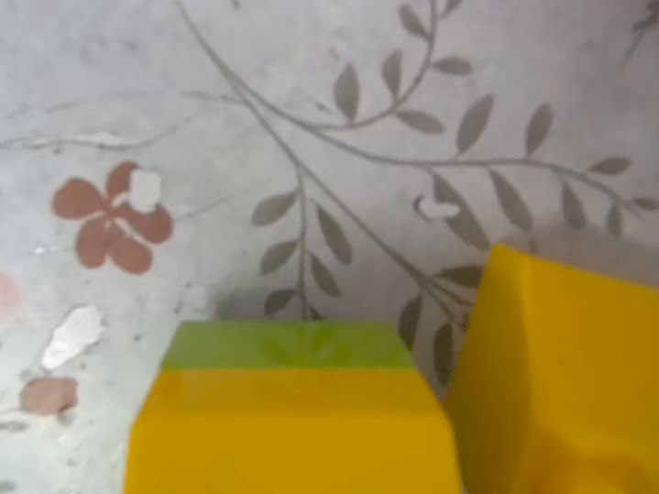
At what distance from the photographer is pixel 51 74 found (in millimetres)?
89

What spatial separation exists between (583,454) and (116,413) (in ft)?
0.225

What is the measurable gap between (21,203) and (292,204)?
4.1 cm

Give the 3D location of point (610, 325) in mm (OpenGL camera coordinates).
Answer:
(37, -10, -83)

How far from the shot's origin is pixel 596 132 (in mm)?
97

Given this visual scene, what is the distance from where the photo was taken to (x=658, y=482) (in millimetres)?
73

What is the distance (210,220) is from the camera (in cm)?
9.4

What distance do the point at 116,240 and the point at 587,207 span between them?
0.073 m

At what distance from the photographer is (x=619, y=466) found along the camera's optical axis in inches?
2.85

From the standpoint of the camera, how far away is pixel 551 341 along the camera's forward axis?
0.079m

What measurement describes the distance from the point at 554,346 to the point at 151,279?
0.058 meters

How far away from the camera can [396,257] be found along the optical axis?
0.097 m

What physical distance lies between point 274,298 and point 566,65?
0.178ft

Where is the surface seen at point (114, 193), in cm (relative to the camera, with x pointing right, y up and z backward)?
(-3.3, 0.7, -9.2)

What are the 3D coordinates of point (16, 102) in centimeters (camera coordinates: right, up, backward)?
(-4.6, 2.0, -8.9)

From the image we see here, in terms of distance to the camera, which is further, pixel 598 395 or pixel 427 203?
pixel 427 203

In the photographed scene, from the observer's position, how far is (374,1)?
0.301ft

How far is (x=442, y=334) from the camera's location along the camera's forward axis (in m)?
0.100

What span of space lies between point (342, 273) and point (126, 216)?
0.112 feet
